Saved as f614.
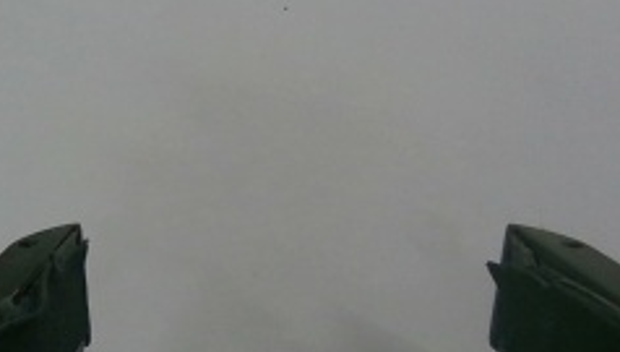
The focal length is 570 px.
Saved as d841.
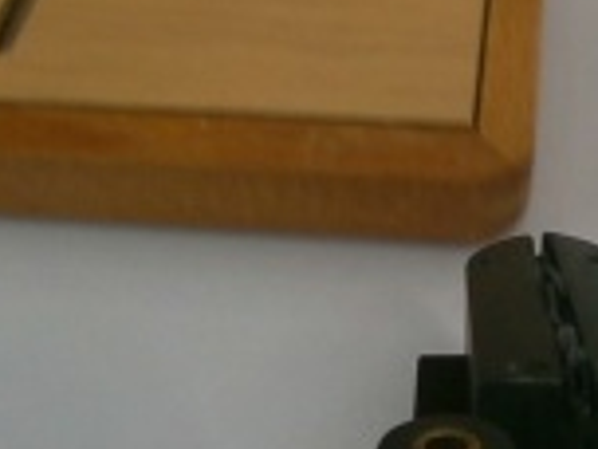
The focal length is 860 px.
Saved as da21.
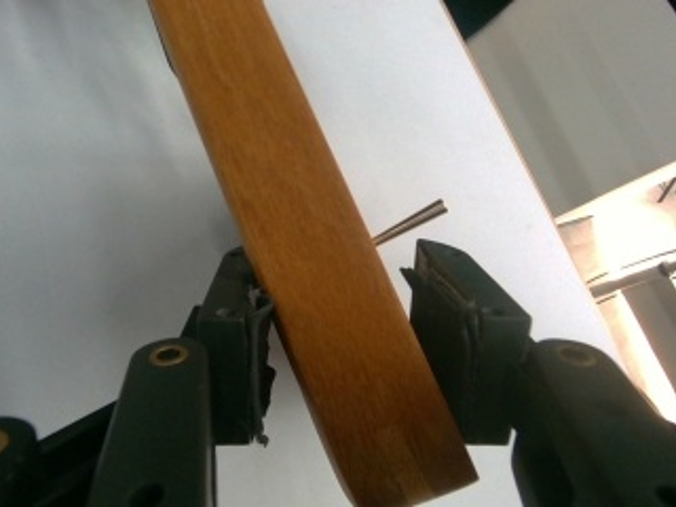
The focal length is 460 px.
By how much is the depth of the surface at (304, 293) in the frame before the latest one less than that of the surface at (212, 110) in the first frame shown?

2.1 centimetres

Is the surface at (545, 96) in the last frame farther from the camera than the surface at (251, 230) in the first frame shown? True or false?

true

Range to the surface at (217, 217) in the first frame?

14.3 centimetres

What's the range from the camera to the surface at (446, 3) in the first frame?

20.4 centimetres

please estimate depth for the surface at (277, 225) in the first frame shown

14.5 centimetres

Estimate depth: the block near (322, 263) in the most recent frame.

8.7 centimetres

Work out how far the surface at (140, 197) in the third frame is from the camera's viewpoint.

18.7 centimetres

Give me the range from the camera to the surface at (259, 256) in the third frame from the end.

13.9 centimetres

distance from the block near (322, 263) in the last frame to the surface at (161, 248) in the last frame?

12.0 centimetres

